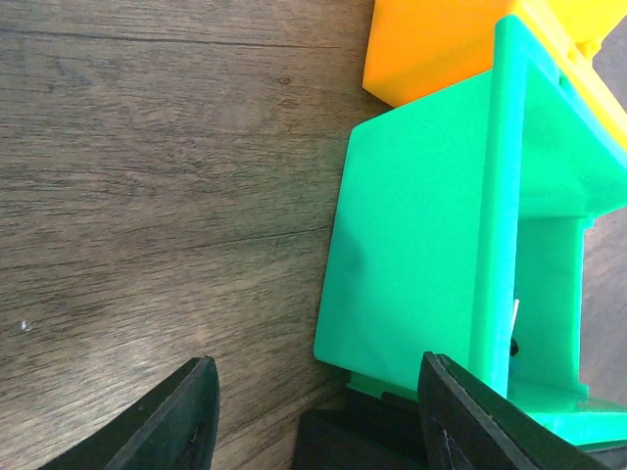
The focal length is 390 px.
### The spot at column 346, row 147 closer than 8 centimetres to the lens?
No.

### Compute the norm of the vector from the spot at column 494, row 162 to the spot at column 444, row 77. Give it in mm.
About 60 millimetres.

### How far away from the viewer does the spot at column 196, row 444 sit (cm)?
About 8.1 centimetres.

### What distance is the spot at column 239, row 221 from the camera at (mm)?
About 140 millimetres.

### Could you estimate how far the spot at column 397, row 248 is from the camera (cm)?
About 12.9 centimetres.

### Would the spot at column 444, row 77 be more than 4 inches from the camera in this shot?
Yes.

